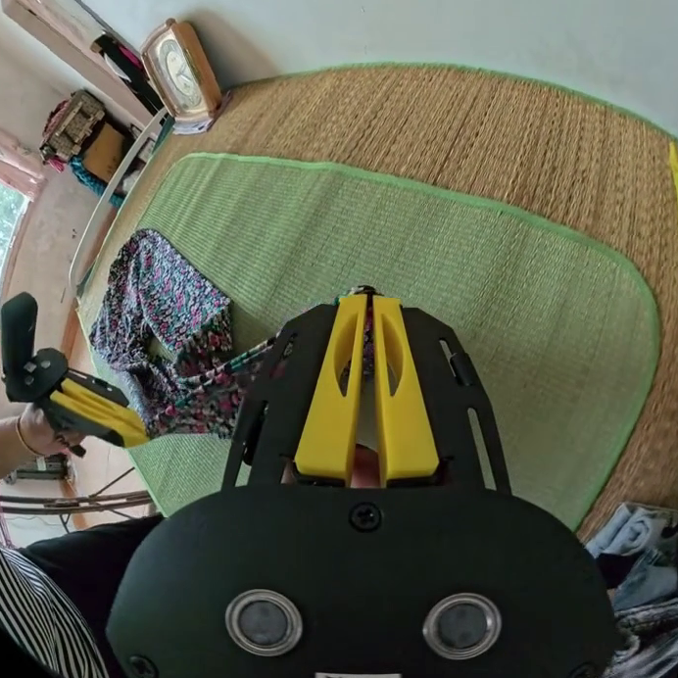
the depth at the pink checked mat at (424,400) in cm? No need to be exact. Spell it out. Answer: Can't see any pink checked mat
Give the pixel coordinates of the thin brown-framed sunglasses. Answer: Not in frame
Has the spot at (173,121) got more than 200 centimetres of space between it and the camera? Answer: No
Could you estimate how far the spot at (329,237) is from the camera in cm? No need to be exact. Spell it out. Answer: Thirty-three centimetres
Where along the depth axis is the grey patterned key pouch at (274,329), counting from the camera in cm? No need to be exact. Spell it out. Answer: Not in view
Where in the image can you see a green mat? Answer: (442,268)
